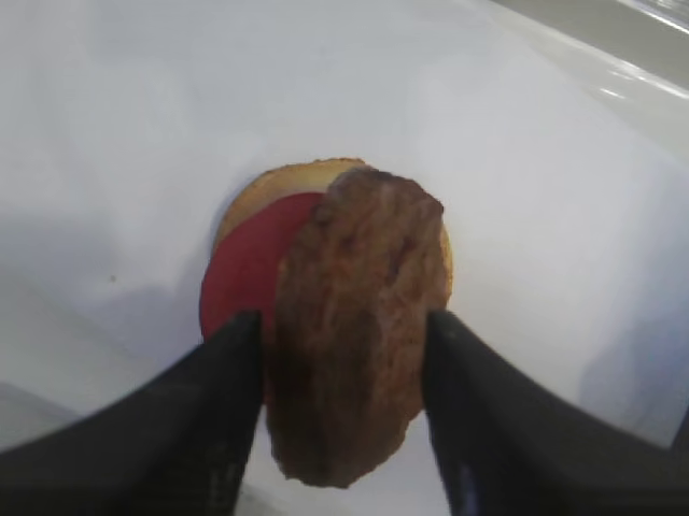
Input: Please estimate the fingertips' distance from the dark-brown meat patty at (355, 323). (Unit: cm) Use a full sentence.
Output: The gap between the jaw tips and the dark-brown meat patty at (355, 323) is about 0.8 cm.
